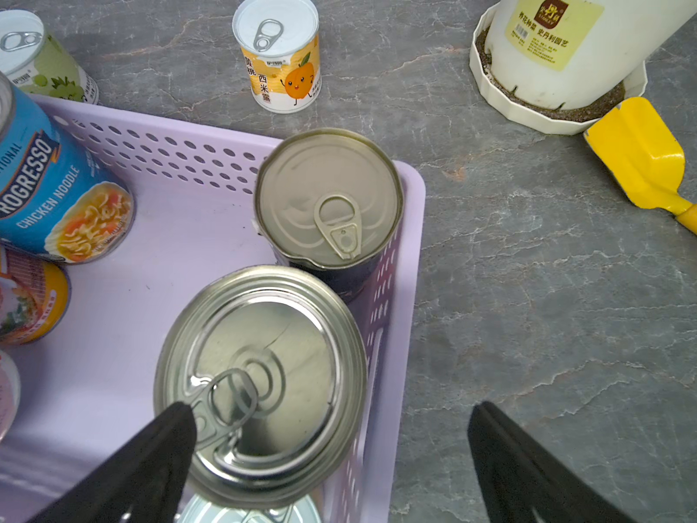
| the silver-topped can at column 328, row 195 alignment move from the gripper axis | 0.1 centimeters to the left, 4.8 centimeters up |
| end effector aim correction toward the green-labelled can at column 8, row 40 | 27.9 centimeters to the left, 12.8 centimeters up |
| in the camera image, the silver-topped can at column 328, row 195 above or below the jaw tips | above |
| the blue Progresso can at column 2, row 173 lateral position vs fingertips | 18.5 centimeters to the left |
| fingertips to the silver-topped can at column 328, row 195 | 9.3 centimeters |
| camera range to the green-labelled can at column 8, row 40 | 25.2 centimeters |
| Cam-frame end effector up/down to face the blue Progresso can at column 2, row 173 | up |
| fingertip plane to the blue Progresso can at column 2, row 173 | 10.2 centimeters |
